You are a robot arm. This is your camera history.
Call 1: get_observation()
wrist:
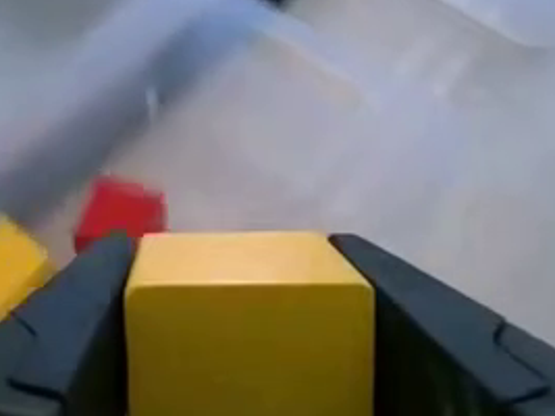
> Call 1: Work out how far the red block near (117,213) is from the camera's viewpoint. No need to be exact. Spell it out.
Ten inches
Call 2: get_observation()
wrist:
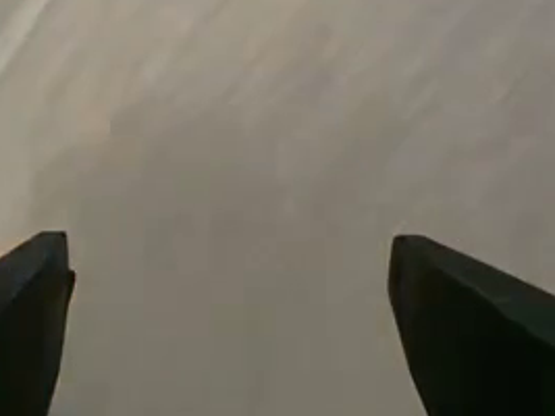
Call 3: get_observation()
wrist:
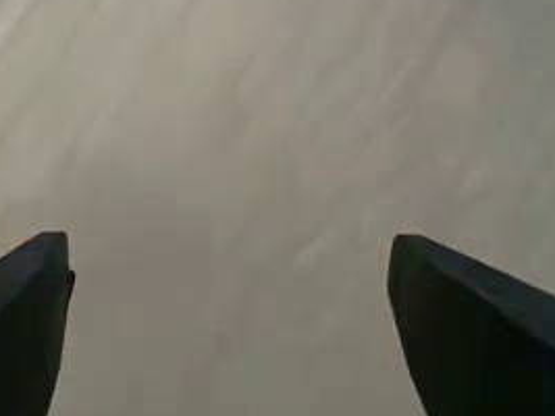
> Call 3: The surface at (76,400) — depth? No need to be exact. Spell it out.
Eleven inches
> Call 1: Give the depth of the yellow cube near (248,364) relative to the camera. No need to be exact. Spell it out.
Three inches
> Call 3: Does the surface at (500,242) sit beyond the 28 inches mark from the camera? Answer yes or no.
No
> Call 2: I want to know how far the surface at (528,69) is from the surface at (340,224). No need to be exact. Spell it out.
Four inches
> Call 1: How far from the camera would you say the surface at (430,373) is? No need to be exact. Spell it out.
Three inches
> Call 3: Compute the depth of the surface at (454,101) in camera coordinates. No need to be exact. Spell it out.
Twelve inches
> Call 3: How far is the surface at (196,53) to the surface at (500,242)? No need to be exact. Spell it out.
Six inches
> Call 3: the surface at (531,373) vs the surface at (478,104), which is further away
The surface at (478,104)
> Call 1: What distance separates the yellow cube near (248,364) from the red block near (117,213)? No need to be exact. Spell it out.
Seven inches
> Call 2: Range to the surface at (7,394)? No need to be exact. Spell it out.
Three inches
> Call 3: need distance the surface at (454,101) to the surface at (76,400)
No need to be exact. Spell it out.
Eight inches
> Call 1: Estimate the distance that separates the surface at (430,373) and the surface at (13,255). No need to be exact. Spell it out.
Eight inches
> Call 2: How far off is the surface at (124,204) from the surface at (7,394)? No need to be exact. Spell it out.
Seven inches
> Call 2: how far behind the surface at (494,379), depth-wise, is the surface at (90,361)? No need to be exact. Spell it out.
Seven inches
